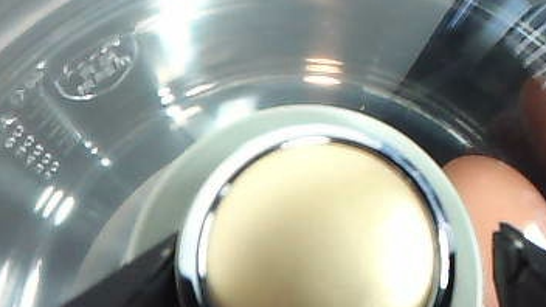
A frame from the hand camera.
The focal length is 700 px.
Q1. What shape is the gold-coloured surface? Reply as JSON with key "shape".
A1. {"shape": "round"}

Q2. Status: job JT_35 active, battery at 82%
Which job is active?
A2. Job JT_35

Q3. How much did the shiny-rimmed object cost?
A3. I can't tell its price from a photo.

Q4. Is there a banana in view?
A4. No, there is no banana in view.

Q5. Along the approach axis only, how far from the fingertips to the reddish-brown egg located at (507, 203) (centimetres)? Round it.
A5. 10

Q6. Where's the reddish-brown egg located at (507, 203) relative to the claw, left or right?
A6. right

